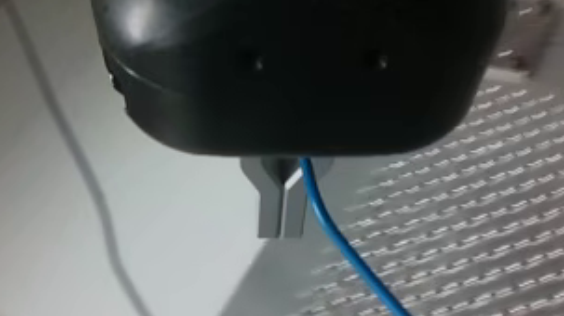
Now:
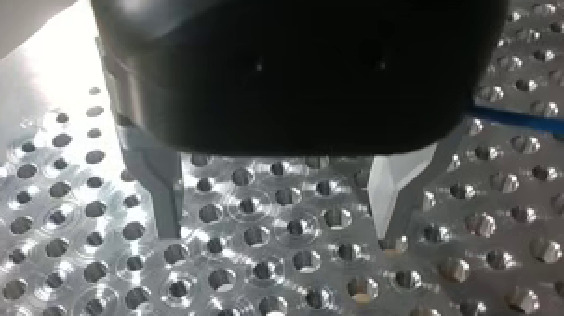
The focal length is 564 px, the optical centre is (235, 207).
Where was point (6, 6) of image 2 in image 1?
out of view
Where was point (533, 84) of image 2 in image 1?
out of view
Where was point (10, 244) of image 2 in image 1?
out of view
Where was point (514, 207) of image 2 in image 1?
out of view
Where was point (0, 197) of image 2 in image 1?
out of view
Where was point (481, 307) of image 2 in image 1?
out of view
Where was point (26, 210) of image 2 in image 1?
out of view
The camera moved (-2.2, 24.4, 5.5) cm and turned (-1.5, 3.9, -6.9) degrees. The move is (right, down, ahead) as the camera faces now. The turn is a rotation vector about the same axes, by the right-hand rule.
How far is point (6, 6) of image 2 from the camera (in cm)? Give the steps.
Match in image 1: out of view, so can't triangulate
Depth by eye ≈ 31.6 cm
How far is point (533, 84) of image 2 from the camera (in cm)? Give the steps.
Match in image 1: out of view, so can't triangulate
Depth by eye ≈ 21.7 cm
